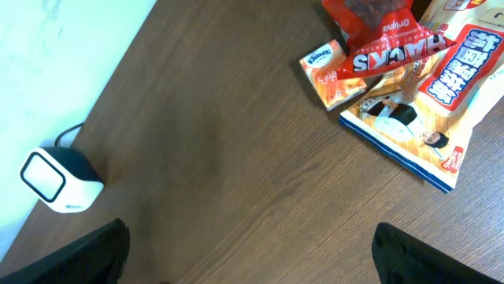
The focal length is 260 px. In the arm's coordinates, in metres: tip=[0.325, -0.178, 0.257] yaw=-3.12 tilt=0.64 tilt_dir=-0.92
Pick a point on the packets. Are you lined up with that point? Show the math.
Packets: pixel (409, 71)
Spot straight below the gripper: (331, 181)
Offset right in the image ≈ 0.091 m
Offset up in the image ≈ 0.127 m
Image right, in the arm's axes = (cos(yaw), sin(yaw)) = (cos(-3.12), sin(-3.12)) = (-1.000, -0.022)
Image up, in the arm's axes = (-sin(yaw), cos(yaw)) = (0.022, -1.000)
Move = offset right * image right + offset up * image up = 0.091 * (-1.000, -0.022) + 0.127 * (0.022, -1.000) = (-0.088, -0.129) m
Goal = tip + move = (0.325, -0.178) + (-0.088, -0.129) = (0.237, -0.307) m
Distance to move = sqrt((-0.088)^2 + (-0.129)^2) = 0.156 m
Lined up (within 0.02 m)? 0.156 >= 0.02, so no
